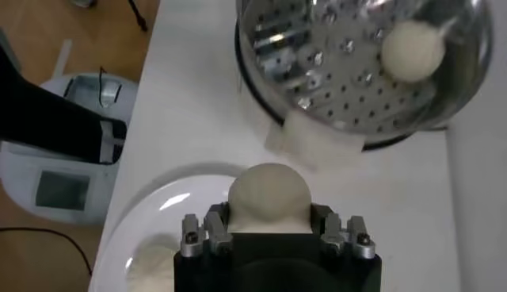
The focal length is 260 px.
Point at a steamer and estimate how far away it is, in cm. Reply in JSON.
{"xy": [341, 94], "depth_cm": 34.5}
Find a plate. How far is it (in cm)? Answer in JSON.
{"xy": [155, 218], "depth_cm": 40.7}
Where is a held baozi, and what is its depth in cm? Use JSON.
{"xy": [268, 197], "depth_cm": 21.0}
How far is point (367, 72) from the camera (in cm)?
35.5
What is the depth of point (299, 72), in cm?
34.7
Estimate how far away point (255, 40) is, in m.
0.351
